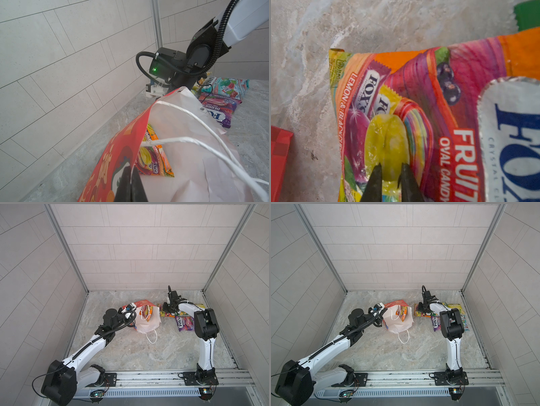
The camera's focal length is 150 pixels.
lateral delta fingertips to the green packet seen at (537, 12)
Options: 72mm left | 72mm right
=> 72mm right
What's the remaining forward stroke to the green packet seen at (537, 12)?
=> 18mm
